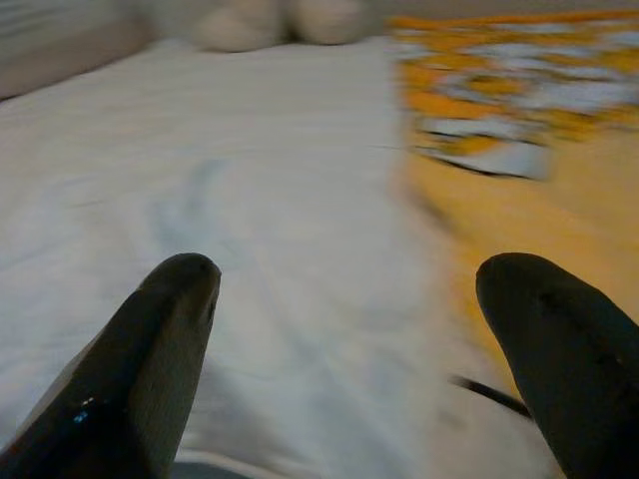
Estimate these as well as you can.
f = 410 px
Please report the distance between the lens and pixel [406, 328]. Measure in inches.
Roughly 11.1 in.
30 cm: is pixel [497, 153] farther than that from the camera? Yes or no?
yes
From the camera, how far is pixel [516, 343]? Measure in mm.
Around 87 mm.
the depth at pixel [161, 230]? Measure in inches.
Looks like 14.5 in.
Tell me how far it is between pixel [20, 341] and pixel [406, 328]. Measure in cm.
Estimated: 28.3 cm.
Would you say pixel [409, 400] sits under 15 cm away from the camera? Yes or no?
no
